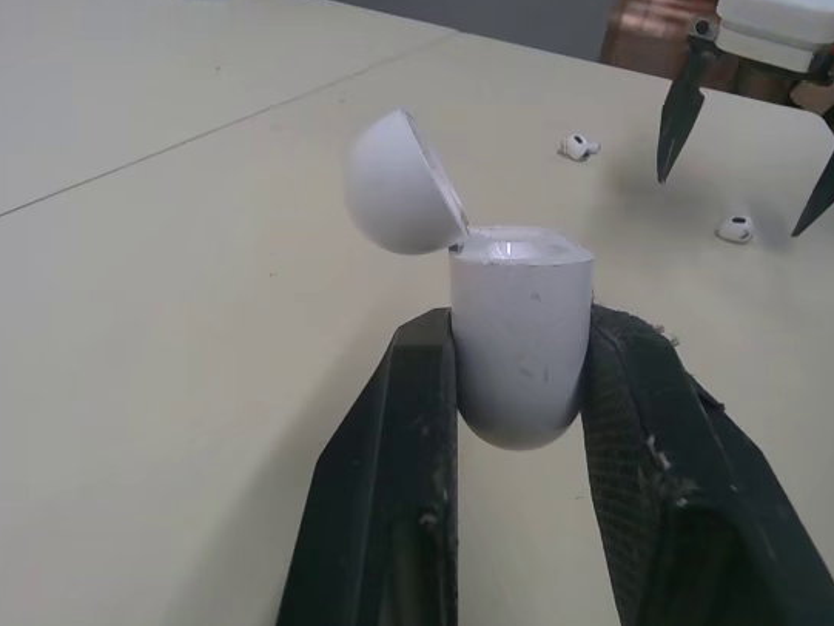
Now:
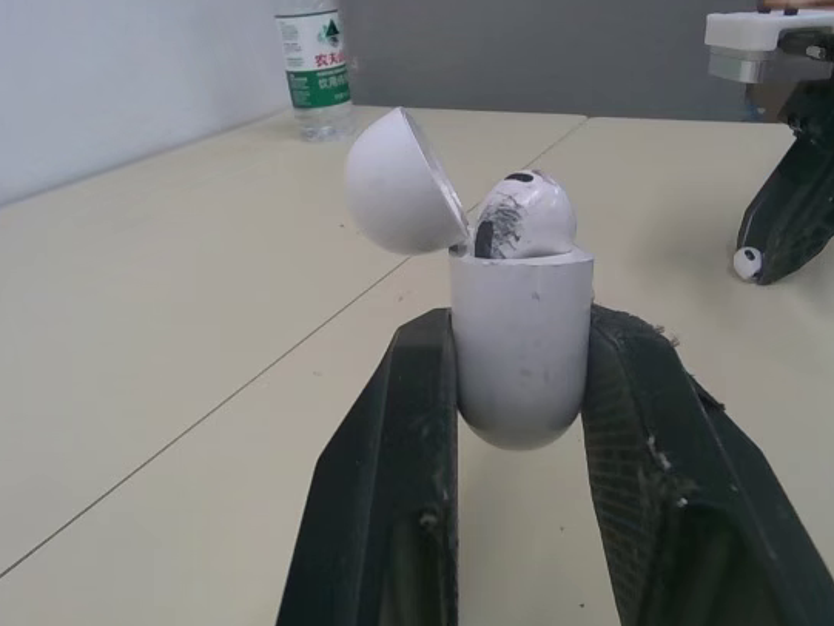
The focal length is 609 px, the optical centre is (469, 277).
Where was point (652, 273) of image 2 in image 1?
[503, 144]
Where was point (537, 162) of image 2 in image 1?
[413, 55]
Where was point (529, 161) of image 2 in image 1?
[406, 53]
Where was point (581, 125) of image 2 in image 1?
[458, 36]
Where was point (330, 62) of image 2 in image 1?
out of view
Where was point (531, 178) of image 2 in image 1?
moved
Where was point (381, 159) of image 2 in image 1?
moved
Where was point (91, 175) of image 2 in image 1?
out of view
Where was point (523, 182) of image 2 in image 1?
moved
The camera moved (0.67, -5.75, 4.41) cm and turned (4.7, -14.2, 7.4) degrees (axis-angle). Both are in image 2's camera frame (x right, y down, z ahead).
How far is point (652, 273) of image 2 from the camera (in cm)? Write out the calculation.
Match in image 1: (503, 144)
Lens distortion: small
With the camera's turn undone = (503, 144) rotated by (-4.7, 14.2, -7.4) degrees = (643, 178)
Shift in y = 178 - 273 = -95 px
Pixels from centre = 178 - 277 = -99 px
Depth = (focal length * move down - pixels from centre * move ahead) / shift = (609 * (-5.75) - (-99) * 4.41) / (-95) = (-3501.75 - (-436.59)) / (-95) = -3065.16 / (-95) = 32.3 cm
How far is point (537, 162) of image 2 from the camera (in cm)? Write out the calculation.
Match in image 1: (413, 55)
Lens distortion: small
With the camera's turn undone = (413, 55) rotated by (-4.7, 14.2, -7.4) degrees = (540, 109)
Shift in y = 109 - 162 = -53 px
Pixels from centre = 109 - 277 = -168 px
Depth = (focal length * move down - pixels from centre * move ahead) / shift = (609 * (-5.75) - (-168) * 4.41) / (-53) = (-3501.75 - (-740.88)) / (-53) = -2760.87 / (-53) = 52.1 cm
